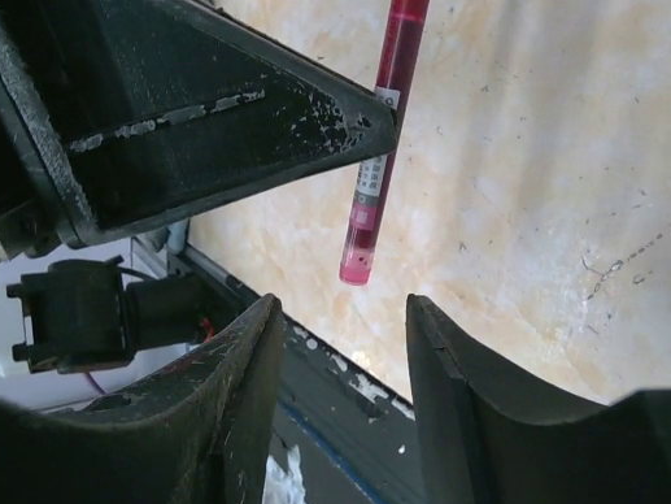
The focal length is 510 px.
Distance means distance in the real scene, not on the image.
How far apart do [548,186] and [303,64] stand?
10.1 centimetres

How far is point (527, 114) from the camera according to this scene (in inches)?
7.11

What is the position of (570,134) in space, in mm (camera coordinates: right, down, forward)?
(80, -40, 167)

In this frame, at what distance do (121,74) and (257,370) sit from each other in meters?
0.076

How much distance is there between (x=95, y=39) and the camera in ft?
0.387

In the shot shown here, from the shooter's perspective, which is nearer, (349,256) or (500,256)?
(349,256)

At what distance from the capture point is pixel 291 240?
343 millimetres

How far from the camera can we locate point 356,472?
0.294 metres

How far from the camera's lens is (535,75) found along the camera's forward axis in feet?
0.579

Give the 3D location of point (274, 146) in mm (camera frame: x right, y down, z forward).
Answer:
(-15, -27, 130)

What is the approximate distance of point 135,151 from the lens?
0.126 m

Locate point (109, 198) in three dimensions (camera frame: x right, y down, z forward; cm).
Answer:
(-5.5, -1.3, 12.6)

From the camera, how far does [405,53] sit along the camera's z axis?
0.130 metres

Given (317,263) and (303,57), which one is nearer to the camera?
(303,57)

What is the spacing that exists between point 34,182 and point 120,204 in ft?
0.062

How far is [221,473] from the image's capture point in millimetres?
79

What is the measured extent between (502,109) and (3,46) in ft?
0.514

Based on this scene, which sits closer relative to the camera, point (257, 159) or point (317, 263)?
point (257, 159)

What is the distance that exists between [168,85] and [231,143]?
0.020m

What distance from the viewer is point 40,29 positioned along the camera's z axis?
114 millimetres

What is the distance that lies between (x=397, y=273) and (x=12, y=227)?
0.567 feet

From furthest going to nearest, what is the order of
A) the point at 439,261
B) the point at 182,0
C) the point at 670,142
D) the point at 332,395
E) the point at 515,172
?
the point at 332,395 → the point at 439,261 → the point at 515,172 → the point at 670,142 → the point at 182,0

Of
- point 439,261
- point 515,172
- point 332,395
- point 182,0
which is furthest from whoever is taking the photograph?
point 332,395
